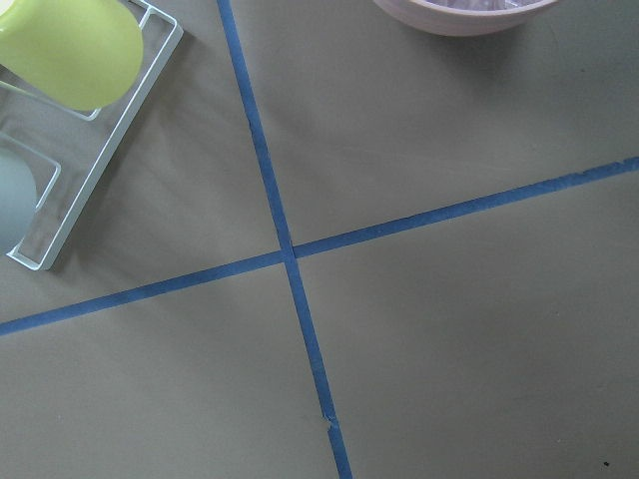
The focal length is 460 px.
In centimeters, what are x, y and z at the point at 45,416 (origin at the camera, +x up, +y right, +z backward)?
(-14.0, -22.0, -37.0)

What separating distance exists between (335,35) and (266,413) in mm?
302

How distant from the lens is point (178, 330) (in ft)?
1.204

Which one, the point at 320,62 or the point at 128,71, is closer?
the point at 128,71

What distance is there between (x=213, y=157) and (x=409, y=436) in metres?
0.266

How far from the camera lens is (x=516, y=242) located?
1.168 feet

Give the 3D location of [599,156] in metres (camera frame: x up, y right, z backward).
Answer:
(0.066, 0.214, -0.355)

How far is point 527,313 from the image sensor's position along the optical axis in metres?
0.354

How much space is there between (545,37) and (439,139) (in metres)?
0.114

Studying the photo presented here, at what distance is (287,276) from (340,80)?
160 mm

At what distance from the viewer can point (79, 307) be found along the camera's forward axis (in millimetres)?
371

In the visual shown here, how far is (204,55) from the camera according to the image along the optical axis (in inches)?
14.59

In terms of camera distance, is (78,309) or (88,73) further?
(78,309)

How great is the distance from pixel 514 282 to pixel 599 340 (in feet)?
0.252

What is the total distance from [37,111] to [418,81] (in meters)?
0.307

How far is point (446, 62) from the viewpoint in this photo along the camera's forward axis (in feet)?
1.187

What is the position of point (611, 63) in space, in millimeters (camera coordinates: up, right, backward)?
(138, 225, -356)

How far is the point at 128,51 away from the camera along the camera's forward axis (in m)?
0.281

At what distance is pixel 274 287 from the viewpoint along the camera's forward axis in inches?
14.34

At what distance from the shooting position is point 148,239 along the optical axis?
370mm

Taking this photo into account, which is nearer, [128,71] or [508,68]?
[128,71]
